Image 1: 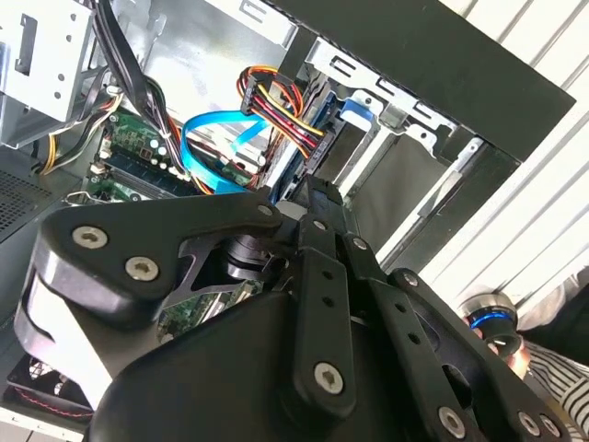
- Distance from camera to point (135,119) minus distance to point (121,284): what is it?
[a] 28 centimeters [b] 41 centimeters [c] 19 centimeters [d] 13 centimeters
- a
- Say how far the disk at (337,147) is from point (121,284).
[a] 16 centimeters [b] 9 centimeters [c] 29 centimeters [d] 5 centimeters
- a
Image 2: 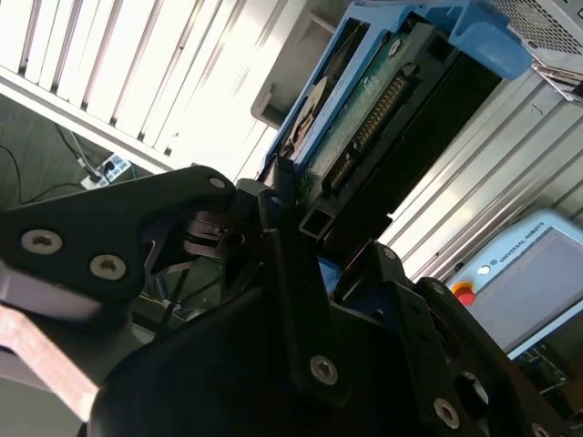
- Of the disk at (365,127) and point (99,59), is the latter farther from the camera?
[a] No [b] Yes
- b
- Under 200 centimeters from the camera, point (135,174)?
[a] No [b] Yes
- b
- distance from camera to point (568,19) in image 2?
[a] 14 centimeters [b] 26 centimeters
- b
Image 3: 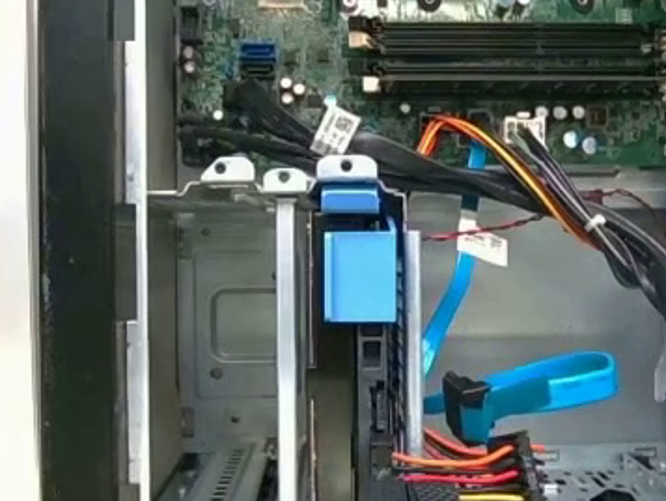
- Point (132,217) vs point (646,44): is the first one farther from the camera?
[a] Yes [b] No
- b
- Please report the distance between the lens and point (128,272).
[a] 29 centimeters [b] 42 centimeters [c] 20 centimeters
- c
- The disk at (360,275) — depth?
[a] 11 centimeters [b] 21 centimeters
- b
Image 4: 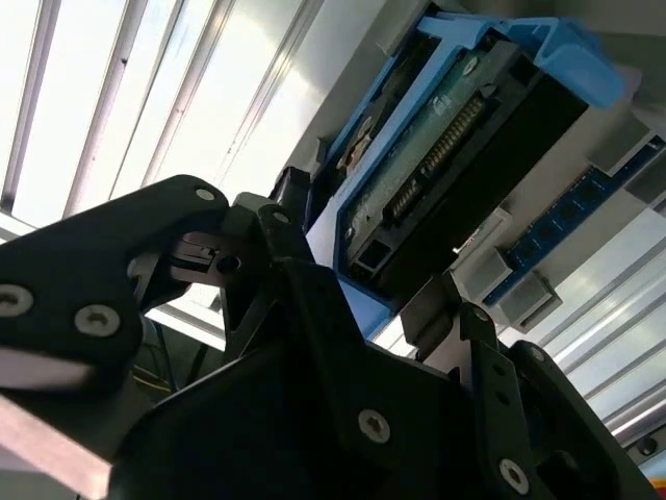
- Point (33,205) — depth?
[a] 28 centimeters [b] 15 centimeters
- a
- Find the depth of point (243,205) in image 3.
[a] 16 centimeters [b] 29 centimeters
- b
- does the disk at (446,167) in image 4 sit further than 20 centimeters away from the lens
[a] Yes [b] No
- b
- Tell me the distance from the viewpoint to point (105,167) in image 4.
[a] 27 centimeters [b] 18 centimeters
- a
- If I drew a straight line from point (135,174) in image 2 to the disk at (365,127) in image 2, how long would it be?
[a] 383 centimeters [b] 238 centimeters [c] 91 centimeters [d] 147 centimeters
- d
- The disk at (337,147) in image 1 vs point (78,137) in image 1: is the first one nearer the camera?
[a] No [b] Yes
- b
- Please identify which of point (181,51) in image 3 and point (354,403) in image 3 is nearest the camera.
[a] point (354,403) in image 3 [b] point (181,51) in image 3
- a
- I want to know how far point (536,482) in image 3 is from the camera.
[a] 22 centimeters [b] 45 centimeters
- a
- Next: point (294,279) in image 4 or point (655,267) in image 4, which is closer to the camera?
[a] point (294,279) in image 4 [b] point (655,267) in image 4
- a
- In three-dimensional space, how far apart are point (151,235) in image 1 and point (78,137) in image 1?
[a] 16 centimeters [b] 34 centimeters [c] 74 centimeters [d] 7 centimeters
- b
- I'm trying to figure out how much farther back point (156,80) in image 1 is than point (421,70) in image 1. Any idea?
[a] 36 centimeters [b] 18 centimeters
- b
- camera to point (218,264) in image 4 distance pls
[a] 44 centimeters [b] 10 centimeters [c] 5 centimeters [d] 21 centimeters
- b
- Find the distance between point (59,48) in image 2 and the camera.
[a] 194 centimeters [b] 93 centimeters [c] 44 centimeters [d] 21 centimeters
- c
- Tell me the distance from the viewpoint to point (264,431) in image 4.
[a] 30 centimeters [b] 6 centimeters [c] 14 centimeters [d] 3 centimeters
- b
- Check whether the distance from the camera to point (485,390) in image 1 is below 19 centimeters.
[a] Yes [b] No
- a
